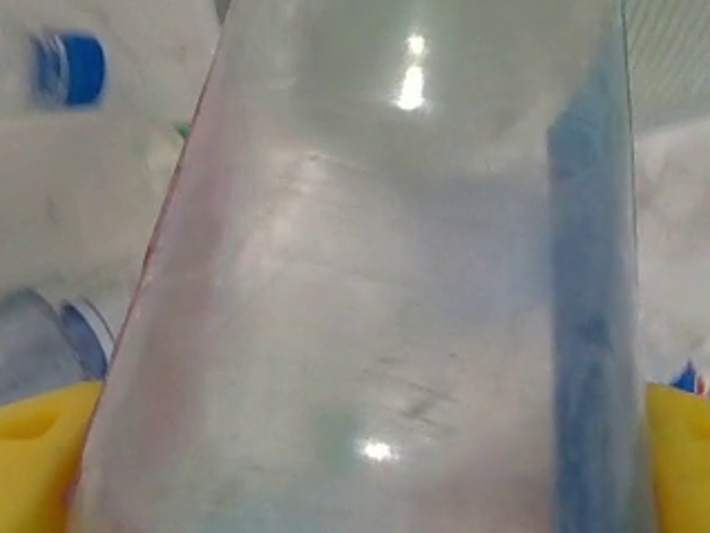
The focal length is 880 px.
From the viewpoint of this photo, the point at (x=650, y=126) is 13.1 inches away.
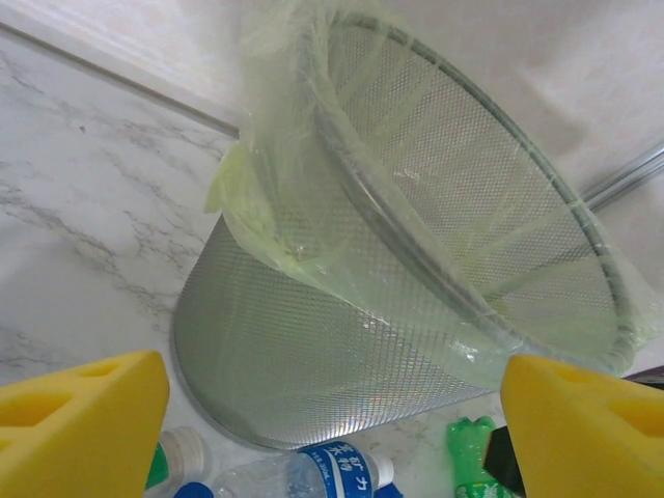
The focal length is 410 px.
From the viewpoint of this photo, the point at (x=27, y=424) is 2.8 inches away.
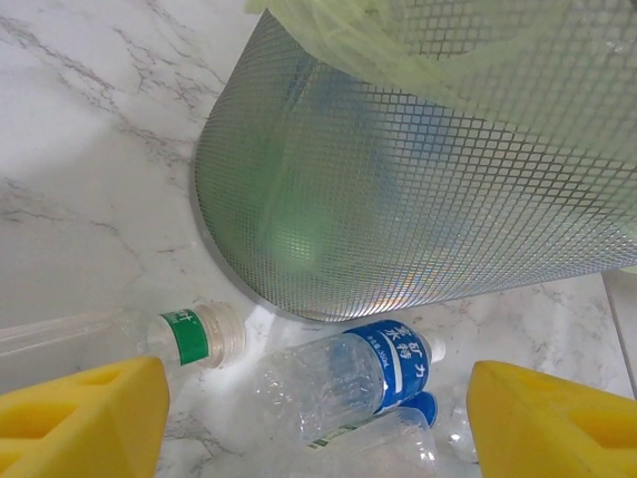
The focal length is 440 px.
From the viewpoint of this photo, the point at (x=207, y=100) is 14.3 inches away.
